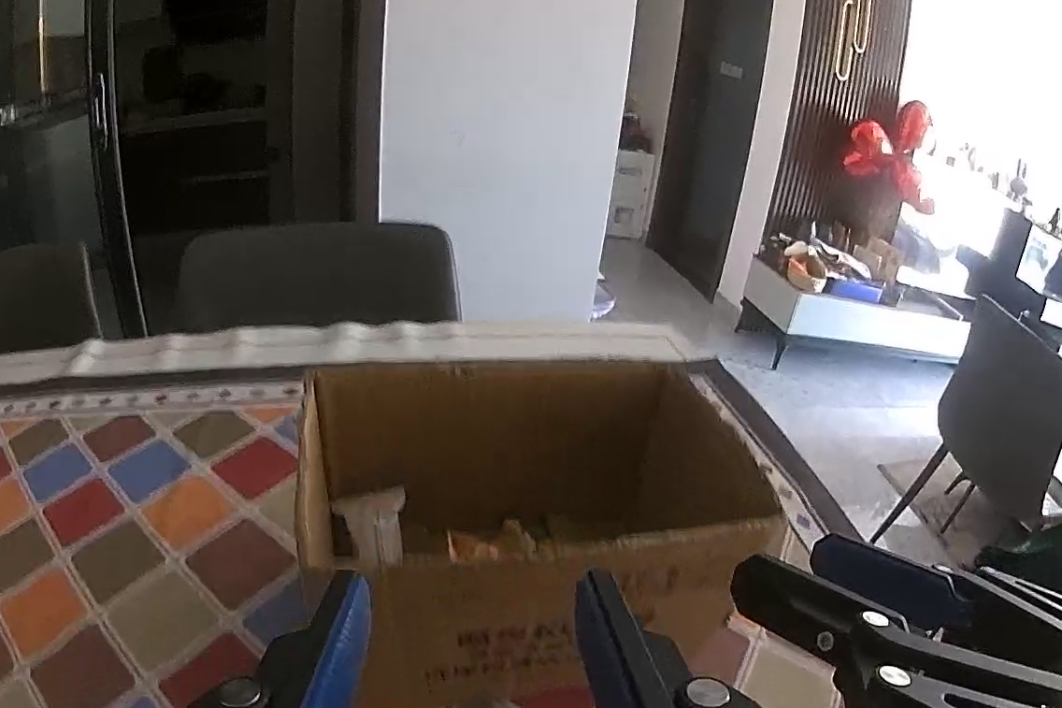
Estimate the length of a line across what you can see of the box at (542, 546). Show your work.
Real size ≈ 19.3 cm
Edges: (525, 362), (555, 687)
Size in the image = √((555 − 525)² + (687 − 362)²) = 326 px
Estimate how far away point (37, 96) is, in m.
1.962
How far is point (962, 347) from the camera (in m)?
2.343
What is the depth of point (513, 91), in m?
1.186
